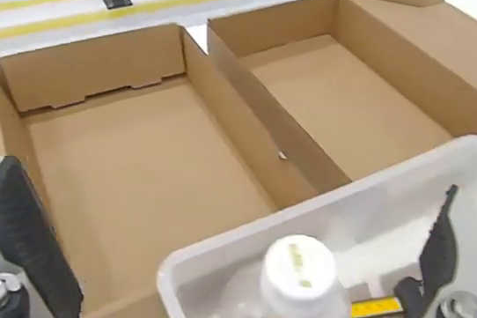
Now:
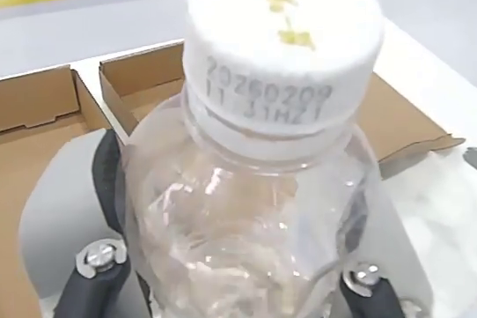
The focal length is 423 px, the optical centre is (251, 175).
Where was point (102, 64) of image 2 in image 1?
[210, 21]
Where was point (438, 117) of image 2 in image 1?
out of view
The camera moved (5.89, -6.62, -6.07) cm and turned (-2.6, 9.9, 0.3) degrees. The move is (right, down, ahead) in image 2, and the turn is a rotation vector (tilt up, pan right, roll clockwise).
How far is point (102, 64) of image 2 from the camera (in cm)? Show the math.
In image 1: (210, 21)
Lens distortion: small
With the camera's turn undone = (210, 21) rotated by (2.6, -9.9, -0.3) degrees = (132, -6)
Shift in y = -6 - 64 = -70 px
Pixels from centre = -6 - 175 = -181 px
Depth = (focal length * move down - pixels from centre * move ahead) / shift = (423 * (-6.62) - (-181) * (-6.07)) / (-70) = (-2800.26 - 1098.67) / (-70) = -3898.93 / (-70) = 55.7 cm
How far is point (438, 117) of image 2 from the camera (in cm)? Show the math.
In image 1: out of view, so can't triangulate
Estimated depth ~ 74.4 cm
